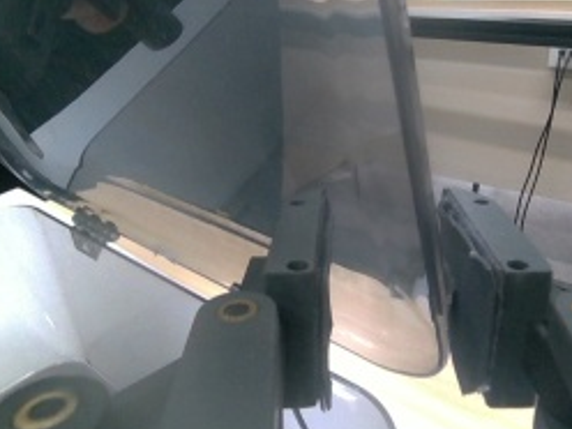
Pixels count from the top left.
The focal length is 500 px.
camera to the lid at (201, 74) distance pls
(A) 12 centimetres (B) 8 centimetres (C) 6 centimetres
A
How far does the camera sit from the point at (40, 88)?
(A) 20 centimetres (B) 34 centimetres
A
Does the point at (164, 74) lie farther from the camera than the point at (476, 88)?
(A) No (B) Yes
A
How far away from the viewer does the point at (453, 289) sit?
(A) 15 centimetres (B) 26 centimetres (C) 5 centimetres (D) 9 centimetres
D
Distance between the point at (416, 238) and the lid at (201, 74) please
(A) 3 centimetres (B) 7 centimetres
B
